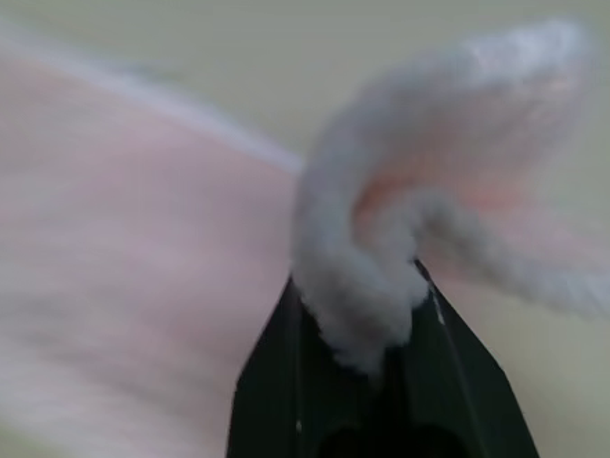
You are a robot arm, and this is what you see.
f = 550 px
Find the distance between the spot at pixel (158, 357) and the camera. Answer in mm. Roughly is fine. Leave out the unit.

165

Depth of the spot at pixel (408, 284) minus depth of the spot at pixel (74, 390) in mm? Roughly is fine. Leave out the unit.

-89

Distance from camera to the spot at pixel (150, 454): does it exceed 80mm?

yes

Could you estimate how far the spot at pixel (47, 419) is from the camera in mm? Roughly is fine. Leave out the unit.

153

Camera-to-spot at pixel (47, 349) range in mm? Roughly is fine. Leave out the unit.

165

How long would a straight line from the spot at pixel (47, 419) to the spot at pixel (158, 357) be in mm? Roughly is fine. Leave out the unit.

34

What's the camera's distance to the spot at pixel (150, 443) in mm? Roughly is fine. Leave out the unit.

150

